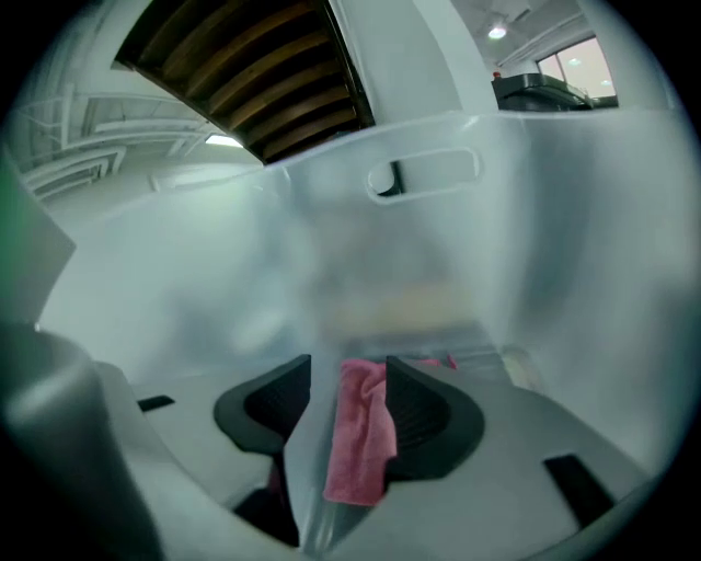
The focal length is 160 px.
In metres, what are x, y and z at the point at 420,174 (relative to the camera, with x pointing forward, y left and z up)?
(0.705, -0.354, 0.503)

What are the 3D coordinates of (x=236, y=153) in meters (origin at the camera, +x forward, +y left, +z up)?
(2.621, 2.389, 2.601)

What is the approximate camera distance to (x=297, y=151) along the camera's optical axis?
1.693 m

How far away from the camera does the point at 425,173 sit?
24.66 inches

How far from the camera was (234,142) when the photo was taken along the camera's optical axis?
6.392 ft

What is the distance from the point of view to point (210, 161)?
81.18 inches

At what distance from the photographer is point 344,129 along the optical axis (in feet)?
4.987

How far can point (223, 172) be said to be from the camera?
2.373 metres

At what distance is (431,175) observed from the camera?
582mm

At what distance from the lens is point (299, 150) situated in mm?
1685

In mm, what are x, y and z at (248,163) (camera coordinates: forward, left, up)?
(2981, 2280, 2556)

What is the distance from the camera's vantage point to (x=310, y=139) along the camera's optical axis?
1.540 meters
